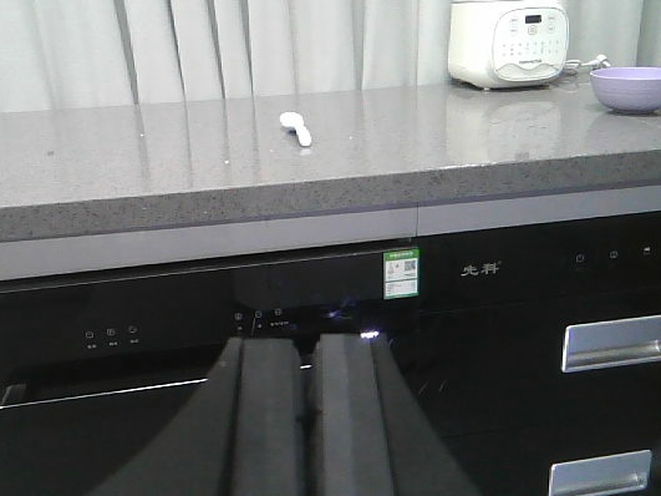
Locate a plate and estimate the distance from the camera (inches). I don't see a plate.
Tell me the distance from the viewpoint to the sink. I don't see the sink anywhere in the frame.
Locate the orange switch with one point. I can't spot any orange switch.
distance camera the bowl 35.7 inches
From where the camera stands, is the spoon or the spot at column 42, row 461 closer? the spot at column 42, row 461
